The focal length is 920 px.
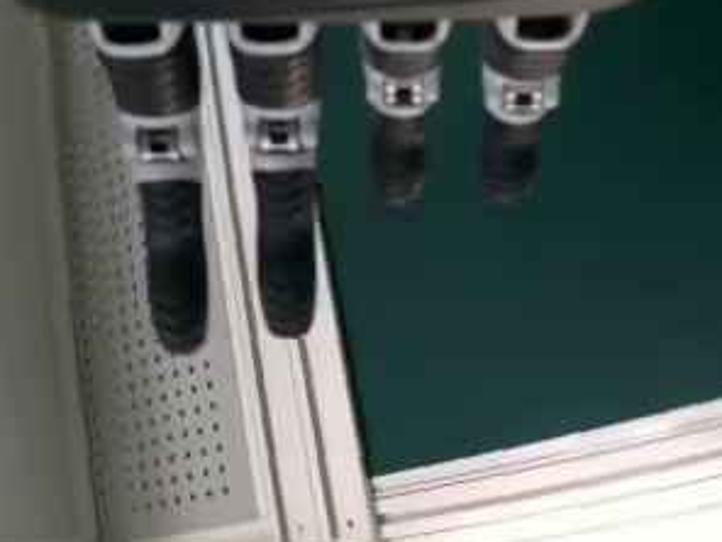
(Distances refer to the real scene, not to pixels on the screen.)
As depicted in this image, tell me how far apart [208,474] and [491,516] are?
320 millimetres

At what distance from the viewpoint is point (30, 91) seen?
3.557ft

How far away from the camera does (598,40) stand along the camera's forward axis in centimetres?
77.8

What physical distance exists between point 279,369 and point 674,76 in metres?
0.47

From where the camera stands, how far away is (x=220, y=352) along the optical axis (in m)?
0.96

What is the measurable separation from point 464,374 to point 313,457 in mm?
177

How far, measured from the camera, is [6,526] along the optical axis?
921mm

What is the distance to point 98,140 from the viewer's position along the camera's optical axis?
1.07 m

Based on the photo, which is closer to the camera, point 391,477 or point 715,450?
point 715,450

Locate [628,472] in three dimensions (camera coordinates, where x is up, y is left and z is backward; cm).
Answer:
(-16.6, -22.1, -73.2)

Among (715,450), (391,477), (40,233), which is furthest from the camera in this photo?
(40,233)

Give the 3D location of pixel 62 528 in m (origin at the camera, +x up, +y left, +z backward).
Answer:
(-0.293, 0.337, -0.985)

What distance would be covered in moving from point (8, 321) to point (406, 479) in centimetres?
48.4

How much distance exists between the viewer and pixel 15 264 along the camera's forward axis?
1014 millimetres

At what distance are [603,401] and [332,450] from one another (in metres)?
0.27

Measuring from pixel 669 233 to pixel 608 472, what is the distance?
0.20m

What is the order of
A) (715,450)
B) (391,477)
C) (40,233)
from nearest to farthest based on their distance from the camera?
1. (715,450)
2. (391,477)
3. (40,233)

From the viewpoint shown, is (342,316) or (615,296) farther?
(342,316)

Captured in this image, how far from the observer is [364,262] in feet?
2.87

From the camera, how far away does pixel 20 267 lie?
101.8 cm

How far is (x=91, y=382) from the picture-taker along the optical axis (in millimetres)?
1052

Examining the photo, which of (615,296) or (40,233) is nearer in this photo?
(615,296)

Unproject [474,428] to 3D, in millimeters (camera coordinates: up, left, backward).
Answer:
(-140, -102, -807)
